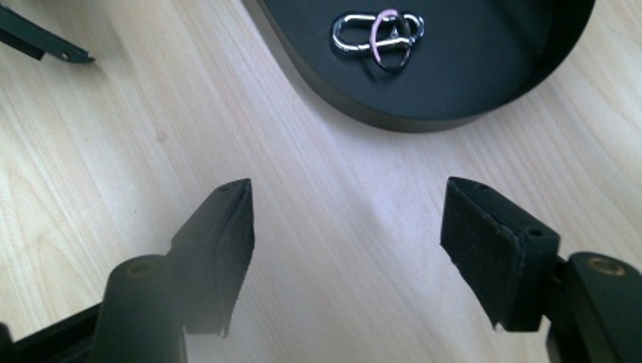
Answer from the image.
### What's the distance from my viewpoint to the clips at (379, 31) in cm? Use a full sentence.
Seen from the camera, the clips at (379, 31) lie at a depth of 17.8 cm.

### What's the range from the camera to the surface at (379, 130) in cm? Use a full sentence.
From the viewpoint of this photo, the surface at (379, 130) is 17.7 cm away.

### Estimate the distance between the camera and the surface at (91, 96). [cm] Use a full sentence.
By my estimate, the surface at (91, 96) is 18.0 cm from the camera.

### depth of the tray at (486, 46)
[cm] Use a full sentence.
The distance between the lens and the tray at (486, 46) is 17.8 cm.

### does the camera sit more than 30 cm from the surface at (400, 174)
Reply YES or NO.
NO.

